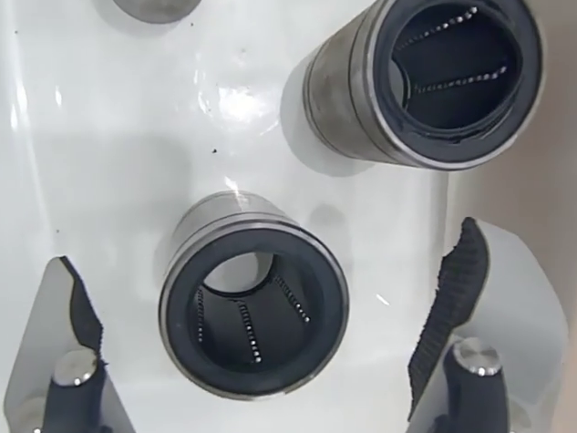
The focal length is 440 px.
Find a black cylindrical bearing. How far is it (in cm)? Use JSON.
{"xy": [435, 78], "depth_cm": 14.1}
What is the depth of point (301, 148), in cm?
17.9
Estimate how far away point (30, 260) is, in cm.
17.1
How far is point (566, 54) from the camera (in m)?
0.12
